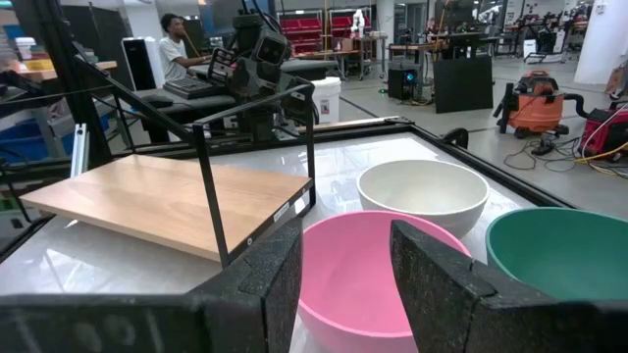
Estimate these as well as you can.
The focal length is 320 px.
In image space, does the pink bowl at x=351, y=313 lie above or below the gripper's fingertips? below
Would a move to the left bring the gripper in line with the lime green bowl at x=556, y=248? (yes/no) no
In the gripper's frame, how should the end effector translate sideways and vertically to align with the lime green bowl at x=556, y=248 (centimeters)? right by 22.3, down by 11.5
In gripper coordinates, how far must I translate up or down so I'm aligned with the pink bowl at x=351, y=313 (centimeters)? down by 15.5
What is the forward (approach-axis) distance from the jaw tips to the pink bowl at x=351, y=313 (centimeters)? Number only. 12.5
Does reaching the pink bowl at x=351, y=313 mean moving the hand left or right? right
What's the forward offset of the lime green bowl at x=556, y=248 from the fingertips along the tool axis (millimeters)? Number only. 167
